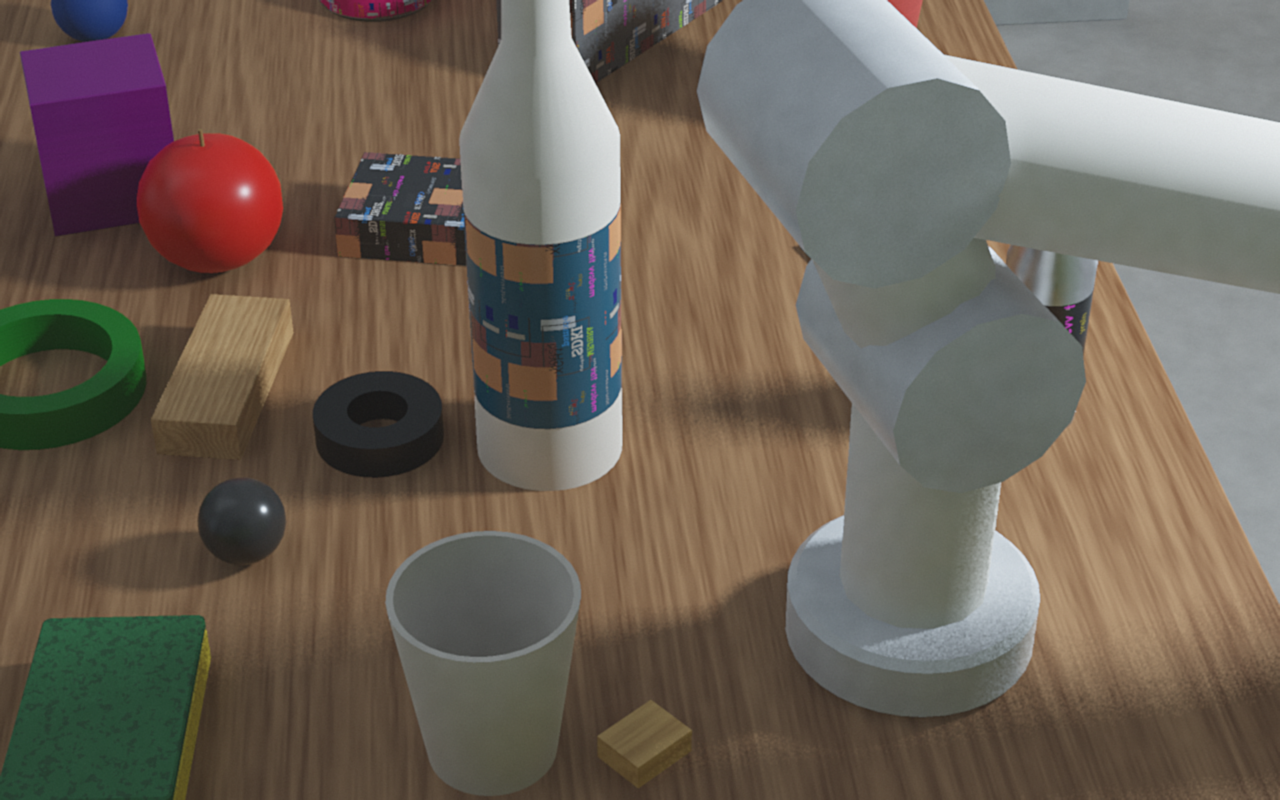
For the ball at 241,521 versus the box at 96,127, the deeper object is the box.
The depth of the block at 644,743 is 0.955 m.
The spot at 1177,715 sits 0.986 m from the camera.
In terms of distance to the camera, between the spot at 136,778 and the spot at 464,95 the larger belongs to the spot at 464,95.
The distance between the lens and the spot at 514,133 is 1.000 m.
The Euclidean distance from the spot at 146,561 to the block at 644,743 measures 0.281 m.
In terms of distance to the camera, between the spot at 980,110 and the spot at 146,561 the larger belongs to the spot at 146,561.
